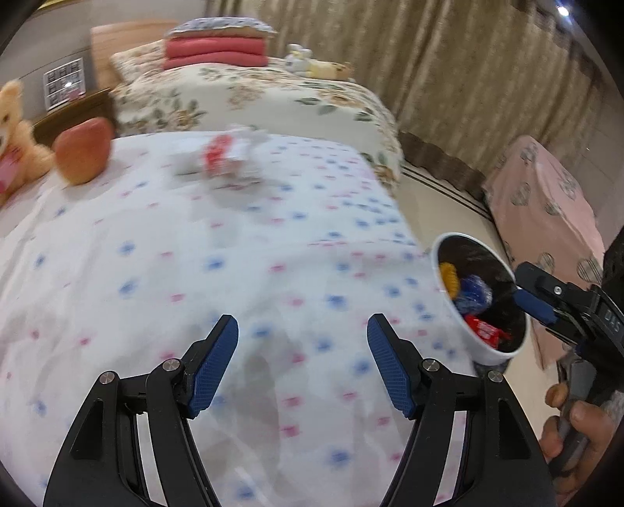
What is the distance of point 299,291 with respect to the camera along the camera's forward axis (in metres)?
0.173

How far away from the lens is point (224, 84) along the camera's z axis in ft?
2.409

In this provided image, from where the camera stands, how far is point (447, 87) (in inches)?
48.03

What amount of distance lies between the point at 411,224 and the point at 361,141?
605mm

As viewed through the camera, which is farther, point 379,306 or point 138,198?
point 138,198

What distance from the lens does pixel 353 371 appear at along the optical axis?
0.139 m

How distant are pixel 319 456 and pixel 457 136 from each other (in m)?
2.138

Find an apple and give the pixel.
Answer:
(84, 150)

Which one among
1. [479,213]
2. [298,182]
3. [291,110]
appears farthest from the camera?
[479,213]

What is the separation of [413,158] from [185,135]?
1.913 meters

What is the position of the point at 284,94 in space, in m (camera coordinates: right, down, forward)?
(-0.057, -0.588, 0.731)

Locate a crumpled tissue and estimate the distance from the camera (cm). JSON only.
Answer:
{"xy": [230, 154], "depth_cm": 18.5}

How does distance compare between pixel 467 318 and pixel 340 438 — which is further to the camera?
pixel 467 318

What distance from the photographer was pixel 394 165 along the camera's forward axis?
75.9 centimetres

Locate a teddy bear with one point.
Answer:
(16, 133)

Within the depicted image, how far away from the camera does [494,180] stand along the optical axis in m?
1.431

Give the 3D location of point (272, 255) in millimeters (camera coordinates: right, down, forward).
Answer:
(-22, -1, 190)

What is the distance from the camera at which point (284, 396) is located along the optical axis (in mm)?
121

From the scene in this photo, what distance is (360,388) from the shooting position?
131mm

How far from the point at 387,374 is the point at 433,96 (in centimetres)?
201.2

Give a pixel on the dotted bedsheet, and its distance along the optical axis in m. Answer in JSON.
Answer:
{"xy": [234, 254], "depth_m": 0.184}
